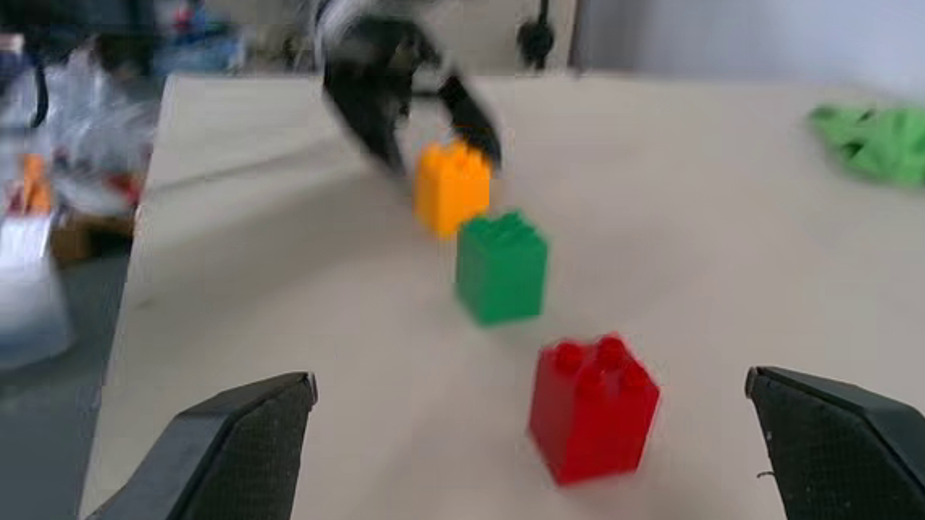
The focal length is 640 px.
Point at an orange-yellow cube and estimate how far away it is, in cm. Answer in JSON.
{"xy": [452, 181], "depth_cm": 34.7}
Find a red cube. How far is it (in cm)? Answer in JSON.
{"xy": [596, 396], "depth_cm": 20.1}
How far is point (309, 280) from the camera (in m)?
0.316
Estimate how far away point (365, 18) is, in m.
0.333
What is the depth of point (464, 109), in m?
0.403
